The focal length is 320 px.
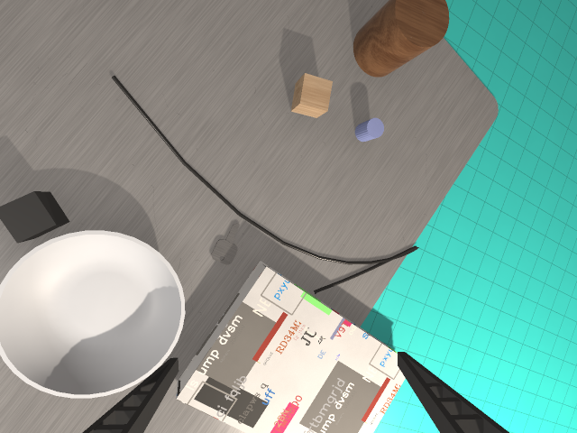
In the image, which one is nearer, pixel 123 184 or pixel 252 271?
pixel 123 184

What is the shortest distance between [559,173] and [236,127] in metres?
0.420

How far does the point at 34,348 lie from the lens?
24.0 centimetres

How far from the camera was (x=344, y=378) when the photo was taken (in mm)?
306

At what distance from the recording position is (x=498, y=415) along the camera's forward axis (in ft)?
1.342

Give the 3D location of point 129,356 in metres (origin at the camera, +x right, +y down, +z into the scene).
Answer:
(-0.132, 0.116, 0.264)

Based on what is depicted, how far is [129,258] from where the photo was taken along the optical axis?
0.863 ft

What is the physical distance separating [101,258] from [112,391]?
0.102m

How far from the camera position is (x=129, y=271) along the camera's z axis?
0.879 ft

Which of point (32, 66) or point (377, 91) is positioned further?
point (377, 91)

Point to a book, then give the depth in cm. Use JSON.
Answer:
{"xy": [289, 364], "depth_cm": 28.9}

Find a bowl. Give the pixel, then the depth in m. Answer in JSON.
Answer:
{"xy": [89, 314], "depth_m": 0.261}

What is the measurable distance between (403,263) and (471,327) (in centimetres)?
13.1

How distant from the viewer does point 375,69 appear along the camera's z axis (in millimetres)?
311

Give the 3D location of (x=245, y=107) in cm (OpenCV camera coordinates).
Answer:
(-3.9, -9.9, 29.2)

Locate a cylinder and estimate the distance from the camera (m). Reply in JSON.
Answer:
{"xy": [399, 34], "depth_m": 0.259}

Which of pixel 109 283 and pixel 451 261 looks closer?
pixel 109 283

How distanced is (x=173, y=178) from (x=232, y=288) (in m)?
0.113

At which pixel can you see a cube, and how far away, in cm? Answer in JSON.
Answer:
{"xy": [32, 216], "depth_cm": 22.6}

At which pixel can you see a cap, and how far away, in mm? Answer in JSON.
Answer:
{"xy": [370, 130], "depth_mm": 303}

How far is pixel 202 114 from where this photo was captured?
281mm

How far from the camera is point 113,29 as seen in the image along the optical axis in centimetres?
25.7
